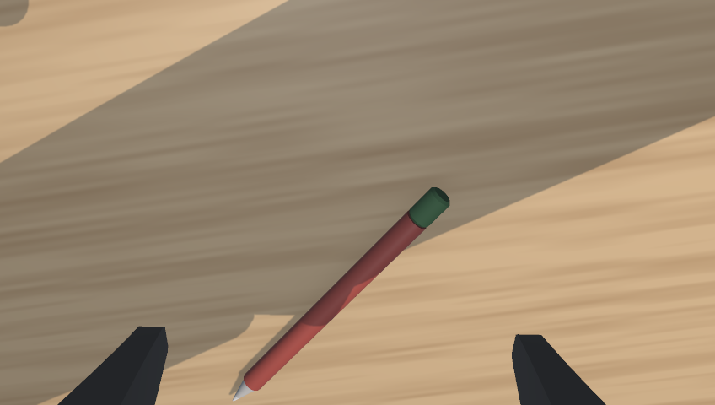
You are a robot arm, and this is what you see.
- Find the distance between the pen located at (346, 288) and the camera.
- 221 mm
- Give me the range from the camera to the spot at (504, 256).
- 225 mm
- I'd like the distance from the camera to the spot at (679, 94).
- 193 mm
